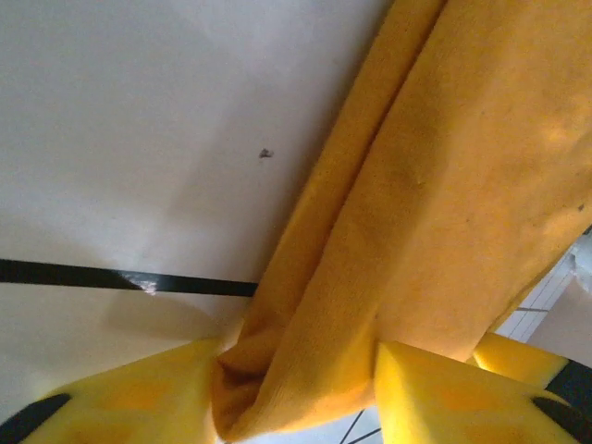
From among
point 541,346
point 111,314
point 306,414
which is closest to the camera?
point 111,314

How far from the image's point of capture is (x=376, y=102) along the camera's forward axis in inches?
3.38

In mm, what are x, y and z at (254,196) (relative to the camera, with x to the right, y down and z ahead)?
(-8, -6, 77)

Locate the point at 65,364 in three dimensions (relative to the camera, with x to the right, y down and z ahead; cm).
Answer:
(-4.3, 2.7, 6.9)

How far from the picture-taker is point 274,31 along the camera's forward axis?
6.2 cm

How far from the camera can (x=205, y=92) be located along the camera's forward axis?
0.06 m

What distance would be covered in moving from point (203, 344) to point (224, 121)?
0.168 feet

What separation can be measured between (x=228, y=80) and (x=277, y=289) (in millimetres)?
49

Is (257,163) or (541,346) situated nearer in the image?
(257,163)

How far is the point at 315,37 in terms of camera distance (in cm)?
6.8

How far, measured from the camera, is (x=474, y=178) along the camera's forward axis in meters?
0.12

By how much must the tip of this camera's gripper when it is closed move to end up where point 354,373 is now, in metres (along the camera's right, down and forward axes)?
(0.016, 0.008, 0.010)

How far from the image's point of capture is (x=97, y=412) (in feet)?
0.20

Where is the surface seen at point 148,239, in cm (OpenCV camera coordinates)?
(-2.6, 0.3, 6.6)

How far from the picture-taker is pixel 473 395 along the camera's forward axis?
70 millimetres

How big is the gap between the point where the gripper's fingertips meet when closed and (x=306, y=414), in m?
0.02

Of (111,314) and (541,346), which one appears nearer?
(111,314)

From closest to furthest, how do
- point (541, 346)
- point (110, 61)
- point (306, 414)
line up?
point (110, 61), point (306, 414), point (541, 346)

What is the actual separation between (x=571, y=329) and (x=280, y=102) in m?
0.71

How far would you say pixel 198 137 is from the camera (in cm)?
6.4

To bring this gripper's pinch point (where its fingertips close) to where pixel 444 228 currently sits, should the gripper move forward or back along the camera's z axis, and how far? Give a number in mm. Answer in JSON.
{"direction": "forward", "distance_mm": 24}

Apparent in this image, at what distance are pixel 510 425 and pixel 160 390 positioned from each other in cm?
6.2

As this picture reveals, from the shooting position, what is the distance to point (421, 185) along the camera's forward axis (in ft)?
0.29

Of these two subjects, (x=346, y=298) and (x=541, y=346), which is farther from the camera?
(x=541, y=346)

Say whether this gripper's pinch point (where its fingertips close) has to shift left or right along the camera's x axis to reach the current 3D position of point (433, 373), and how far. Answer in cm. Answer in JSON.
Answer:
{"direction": "right", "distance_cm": 2.7}

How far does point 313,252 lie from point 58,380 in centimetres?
5.9

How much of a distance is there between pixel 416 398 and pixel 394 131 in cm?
5.9
